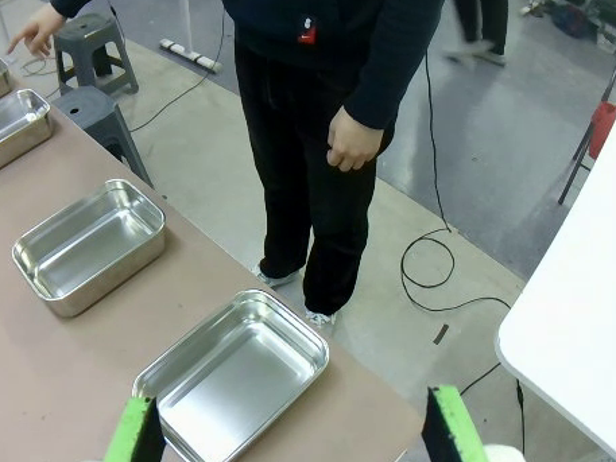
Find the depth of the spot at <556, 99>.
Maybe 2.64 meters.
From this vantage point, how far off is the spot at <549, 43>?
Its depth is about 3.15 meters.
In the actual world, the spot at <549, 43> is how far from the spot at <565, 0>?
About 0.92 meters, straight-line.
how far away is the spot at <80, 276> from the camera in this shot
It's roughly 0.58 meters from the lens.
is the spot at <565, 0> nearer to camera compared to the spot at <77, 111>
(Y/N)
N
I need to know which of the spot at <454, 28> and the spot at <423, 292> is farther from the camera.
Looks like the spot at <454, 28>.
